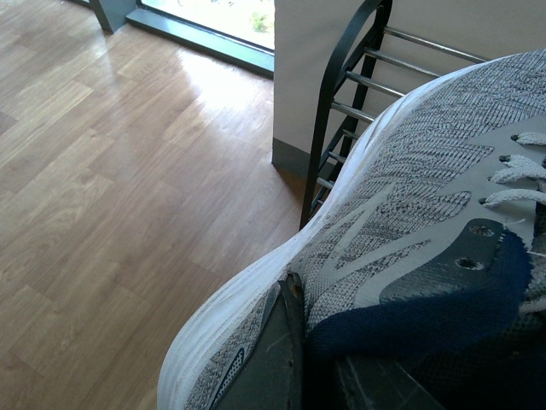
Prompt: Okay, the point at <138, 77> versus the point at <350, 333>: which one's closer to the camera?
Response: point at <350, 333>

Prompt: depth of the point at <332, 338>
Answer in millimetres. Roughly is fine. Digits only.
Response: 67

Prompt: If I'm looking through this camera, how far away is the point at <540, 144>? Answer in millimetres. Roughly is fine. Digits only.
Response: 105

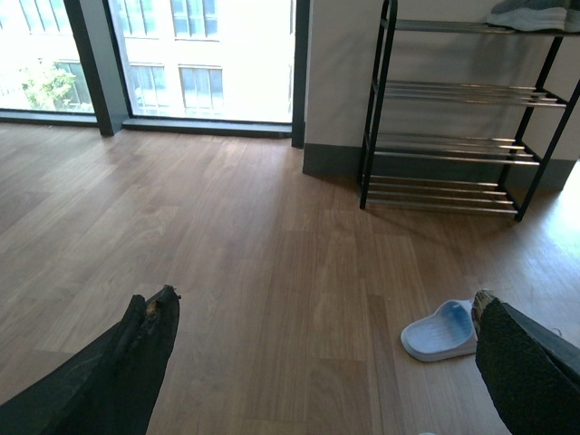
Prompt: Okay, the point at <266, 400> versus the point at <375, 73>: which one's closer to the camera?
Response: point at <266, 400>

Prompt: depth of the point at <564, 212>
Answer in millimetres. Roughly is fine. Digits only.
Response: 1047

Prompt: If I'm looking through this camera, how far away is the point at <263, 334>? Answer in millimetres. Roughly is fine. Digits only.
Response: 695

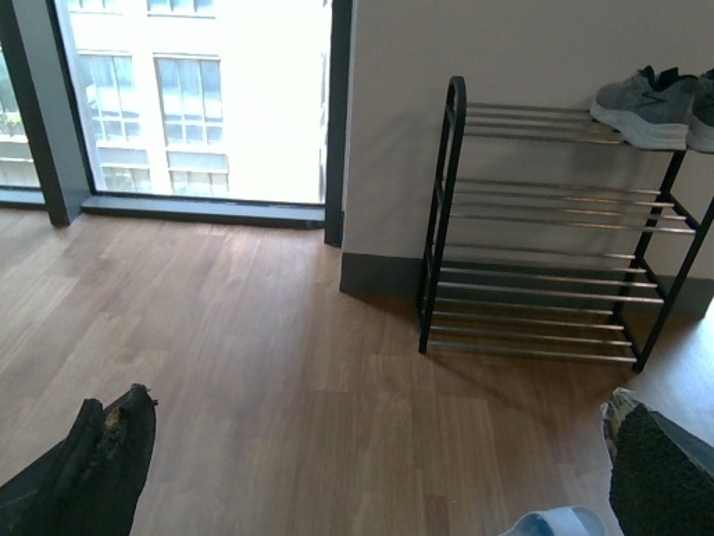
Prompt: Okay, the point at <56, 490> versus the point at <50, 52>: which one's closer to the camera?
Response: point at <56, 490>

Prompt: depth of the point at <20, 372>
Answer in millimetres. Roughly is fine. Digits only.
Response: 1068

Prompt: If I'm looking through this camera, how far away is the point at <346, 258>? Answer in millimetres. Roughly is fine. Digits only.
Response: 1315

